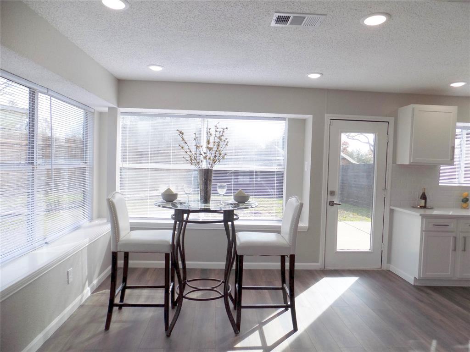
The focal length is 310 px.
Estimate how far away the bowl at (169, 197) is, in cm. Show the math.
Edges: (161, 196), (177, 197)
Real size ≈ 14.5 cm
Apparent size = √((177 - 161)² + (197 - 196)²) = 16 px
Depth = focal length × real size / apparent size = 310 × 14.5 / 16 = 280.9 cm
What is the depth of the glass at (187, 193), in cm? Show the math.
Edges: (187, 184), (187, 204)
Real size ≈ 15.8 cm
Apparent size = 204 - 184 = 20 px
Depth = focal length × real size / apparent size = 310 × 15.8 / 20 = 244.9 cm
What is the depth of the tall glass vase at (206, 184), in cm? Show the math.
Edges: (205, 168), (205, 204)
Real size ≈ 30.7 cm
Apparent size = 204 - 168 = 36 px
Depth = focal length × real size / apparent size = 310 × 30.7 / 36 = 264.4 cm
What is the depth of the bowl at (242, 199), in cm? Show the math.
Edges: (233, 199), (249, 199)
Real size ≈ 14.0 cm
Apparent size = 249 - 233 = 16 px
Depth = focal length × real size / apparent size = 310 × 14.0 / 16 = 271.2 cm
